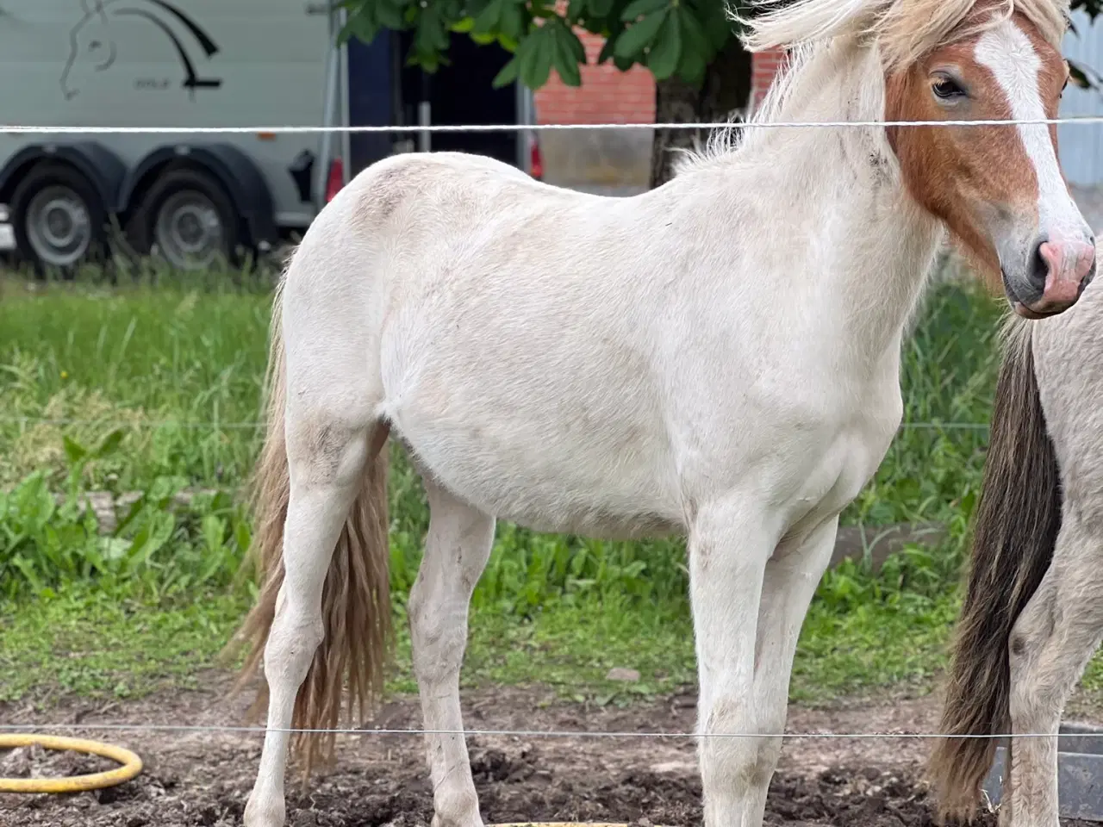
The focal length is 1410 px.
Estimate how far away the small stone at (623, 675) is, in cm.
509.0
